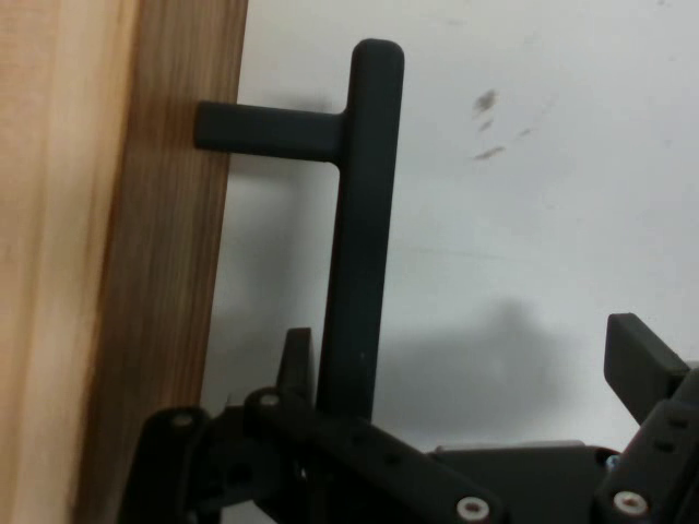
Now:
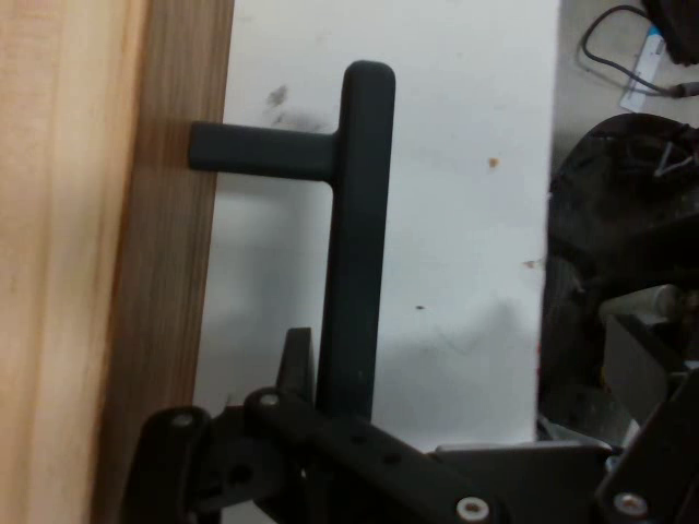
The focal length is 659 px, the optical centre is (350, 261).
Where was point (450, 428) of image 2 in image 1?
hidden
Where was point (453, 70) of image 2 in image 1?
[666, 76]
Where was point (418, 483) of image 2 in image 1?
on the gripper
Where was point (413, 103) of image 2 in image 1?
[625, 110]
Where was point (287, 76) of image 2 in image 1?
[495, 84]
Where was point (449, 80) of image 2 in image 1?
[662, 86]
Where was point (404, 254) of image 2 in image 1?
[618, 267]
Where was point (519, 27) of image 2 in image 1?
out of view
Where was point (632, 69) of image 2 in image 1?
out of view
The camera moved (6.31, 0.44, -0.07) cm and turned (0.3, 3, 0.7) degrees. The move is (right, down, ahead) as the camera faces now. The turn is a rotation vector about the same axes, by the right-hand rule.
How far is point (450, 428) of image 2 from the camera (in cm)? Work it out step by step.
Same point in image 1: hidden, so can't triangulate
Estimated depth ≈ 23.6 cm
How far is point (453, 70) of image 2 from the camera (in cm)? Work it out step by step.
Same point in image 1: (666, 76)
Lens distortion: small
Corrected for the turn = (666, 76) rotated by (-0.3, -3, -0.7) degrees = (622, 80)
Parallax in x = 622 − 453 = 169 px
Pixels from centre = 622 − 350 = 272 px
Depth = (focal length × move right − pixels from centre × move ahead) ÷ parallax = (659 × 6.31 − 272 × (-0.07)) ÷ 169 = (4158.29 − (-19.04)) ÷ 169 = 4177.33 ÷ 169 = 24.7 cm
